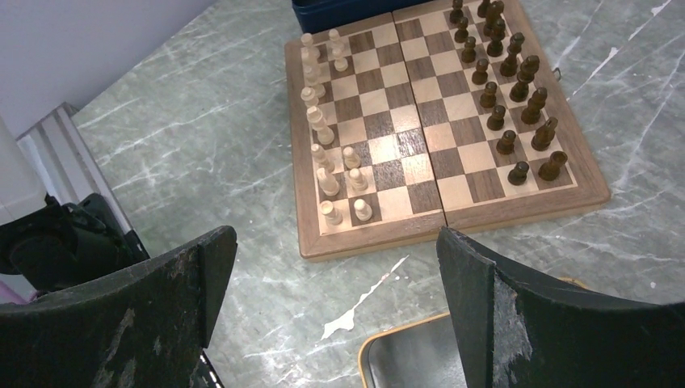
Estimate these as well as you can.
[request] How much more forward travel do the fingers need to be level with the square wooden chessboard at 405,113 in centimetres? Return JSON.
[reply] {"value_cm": 22.7}
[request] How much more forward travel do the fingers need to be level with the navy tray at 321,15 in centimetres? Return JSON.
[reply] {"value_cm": 36.9}
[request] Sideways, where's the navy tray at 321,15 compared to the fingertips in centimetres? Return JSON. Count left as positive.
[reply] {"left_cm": 3.0}
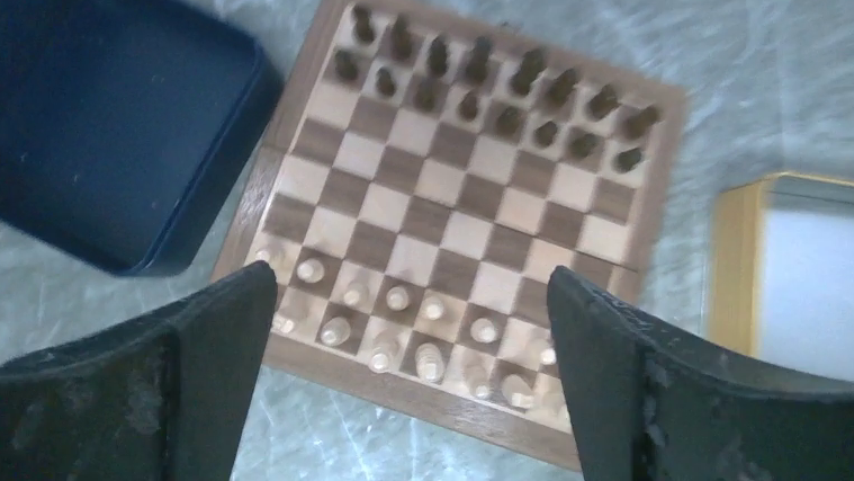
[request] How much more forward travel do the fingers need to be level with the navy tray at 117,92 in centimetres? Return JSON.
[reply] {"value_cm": 22.8}
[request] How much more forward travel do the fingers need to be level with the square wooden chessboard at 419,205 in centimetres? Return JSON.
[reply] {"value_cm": 14.2}
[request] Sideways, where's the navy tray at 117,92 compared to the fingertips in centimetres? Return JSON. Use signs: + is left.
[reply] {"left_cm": 24.0}
